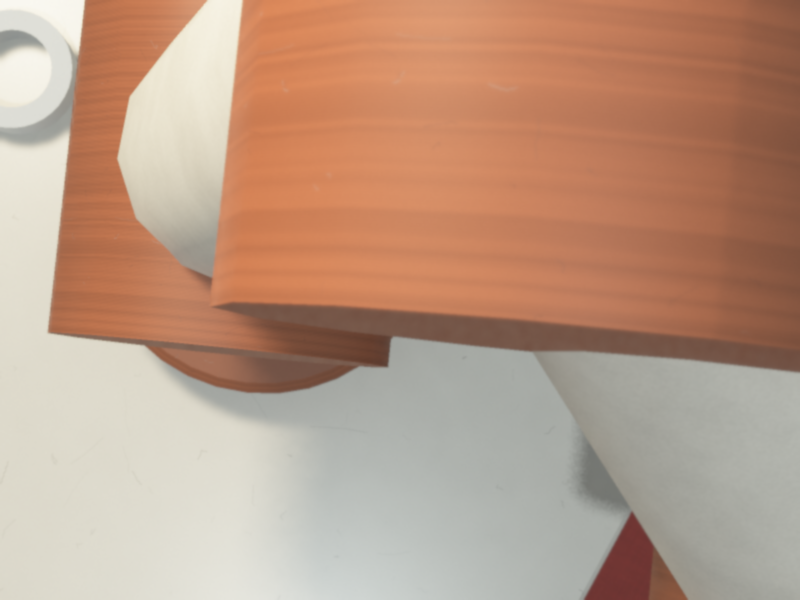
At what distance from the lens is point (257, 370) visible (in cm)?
74.5

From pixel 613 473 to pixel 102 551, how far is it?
0.45 metres

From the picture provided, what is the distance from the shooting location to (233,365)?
2.445ft

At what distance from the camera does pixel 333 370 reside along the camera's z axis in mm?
747

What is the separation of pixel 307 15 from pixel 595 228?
2.01 inches

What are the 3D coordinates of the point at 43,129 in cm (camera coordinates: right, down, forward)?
(-14.9, -7.1, 78.4)

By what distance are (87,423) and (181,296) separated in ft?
0.84

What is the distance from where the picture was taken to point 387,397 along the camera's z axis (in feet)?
2.56

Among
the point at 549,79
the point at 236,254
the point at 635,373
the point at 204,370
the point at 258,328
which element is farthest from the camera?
the point at 204,370

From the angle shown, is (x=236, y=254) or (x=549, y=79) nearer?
(x=549, y=79)

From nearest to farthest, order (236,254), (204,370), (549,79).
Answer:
(549,79)
(236,254)
(204,370)

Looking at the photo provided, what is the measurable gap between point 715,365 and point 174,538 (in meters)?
0.51

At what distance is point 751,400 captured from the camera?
30.7cm

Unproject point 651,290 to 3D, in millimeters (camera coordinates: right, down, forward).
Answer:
(30, -1, 225)

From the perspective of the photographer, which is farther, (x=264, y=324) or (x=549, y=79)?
(x=264, y=324)

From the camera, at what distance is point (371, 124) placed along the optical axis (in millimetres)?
236

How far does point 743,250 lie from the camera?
22.7cm

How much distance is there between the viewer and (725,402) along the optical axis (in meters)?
0.31

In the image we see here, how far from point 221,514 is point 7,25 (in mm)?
219

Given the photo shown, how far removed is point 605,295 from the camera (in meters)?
0.23

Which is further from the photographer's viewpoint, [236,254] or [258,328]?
[258,328]

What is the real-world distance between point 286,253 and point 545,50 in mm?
44

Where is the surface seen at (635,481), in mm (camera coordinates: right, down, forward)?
(44, 34, 352)
